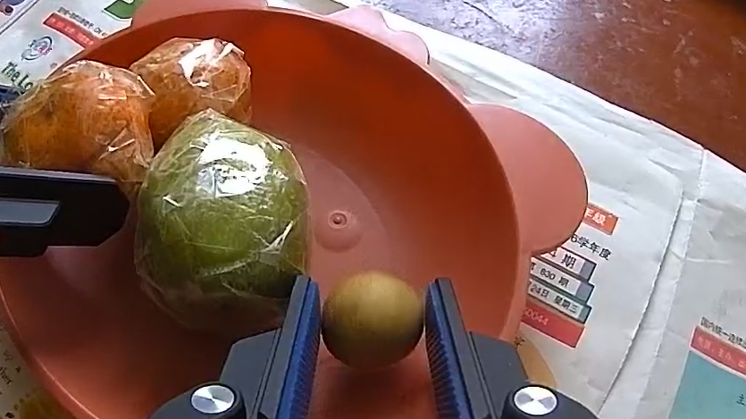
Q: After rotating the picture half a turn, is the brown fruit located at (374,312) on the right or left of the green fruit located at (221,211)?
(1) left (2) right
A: 1
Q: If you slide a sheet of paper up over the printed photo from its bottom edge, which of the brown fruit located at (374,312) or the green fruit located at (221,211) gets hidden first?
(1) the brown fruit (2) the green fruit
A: 1
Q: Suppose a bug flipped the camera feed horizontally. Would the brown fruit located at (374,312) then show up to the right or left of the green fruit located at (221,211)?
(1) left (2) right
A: 1
